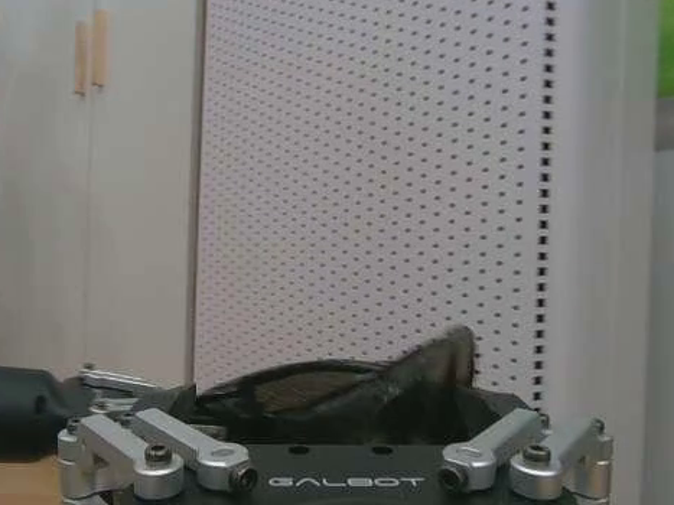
1. does the spot at pixel (634,117) sit closer to the lens than the spot at pixel (667,310) does
Options: No | Yes
Yes
2. What distance separates the spot at pixel (667,310) from the spot at pixel (634,117)?
Options: 0.165 metres | 0.103 metres | 0.424 metres | 0.264 metres
0.424 metres
3. depth check: the spot at pixel (296,315) vs the spot at pixel (612,124), which is farther
Options: the spot at pixel (612,124) | the spot at pixel (296,315)
the spot at pixel (296,315)
4. Work out how far the spot at pixel (238,306) is from the camera's viewpoint.
Options: 0.782 metres | 0.368 metres
0.782 metres
